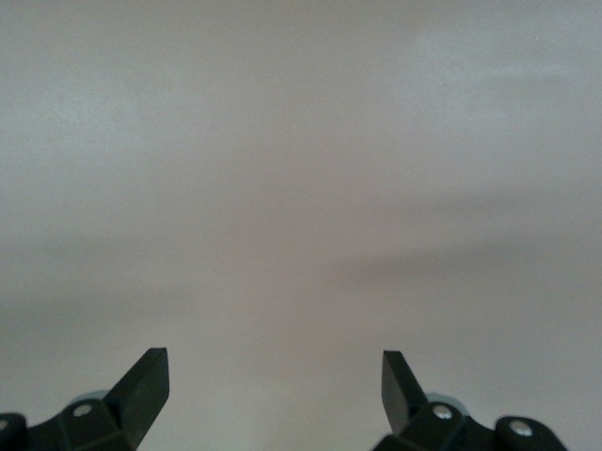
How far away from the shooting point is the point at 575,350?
0.52 metres

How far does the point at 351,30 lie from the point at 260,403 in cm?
51.4

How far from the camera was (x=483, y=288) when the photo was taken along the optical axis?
50.1cm

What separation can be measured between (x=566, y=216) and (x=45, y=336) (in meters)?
0.73

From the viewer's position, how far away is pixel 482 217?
48.3 centimetres

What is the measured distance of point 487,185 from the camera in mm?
475

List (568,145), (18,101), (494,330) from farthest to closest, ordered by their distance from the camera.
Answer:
1. (494,330)
2. (568,145)
3. (18,101)

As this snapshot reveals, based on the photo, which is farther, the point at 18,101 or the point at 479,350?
the point at 479,350

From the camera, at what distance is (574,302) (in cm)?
50.8

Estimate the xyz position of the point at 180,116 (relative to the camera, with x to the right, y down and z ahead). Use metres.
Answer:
(-0.152, -0.136, 0.447)

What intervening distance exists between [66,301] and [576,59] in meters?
0.73

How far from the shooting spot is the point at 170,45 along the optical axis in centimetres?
43.2

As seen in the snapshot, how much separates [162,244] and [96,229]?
86mm

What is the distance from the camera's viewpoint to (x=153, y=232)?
18.59 inches

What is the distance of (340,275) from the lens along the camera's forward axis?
1.610 feet

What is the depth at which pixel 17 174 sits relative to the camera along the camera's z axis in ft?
1.49

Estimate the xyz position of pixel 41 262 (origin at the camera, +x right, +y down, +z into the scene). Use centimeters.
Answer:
(-34.5, 4.7, 47.5)

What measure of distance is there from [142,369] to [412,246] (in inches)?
16.22

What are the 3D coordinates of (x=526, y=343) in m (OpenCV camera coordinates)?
(0.320, 0.167, 0.517)

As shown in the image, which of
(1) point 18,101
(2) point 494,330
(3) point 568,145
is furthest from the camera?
(2) point 494,330

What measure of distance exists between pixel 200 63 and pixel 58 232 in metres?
0.28

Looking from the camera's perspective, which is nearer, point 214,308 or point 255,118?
point 255,118
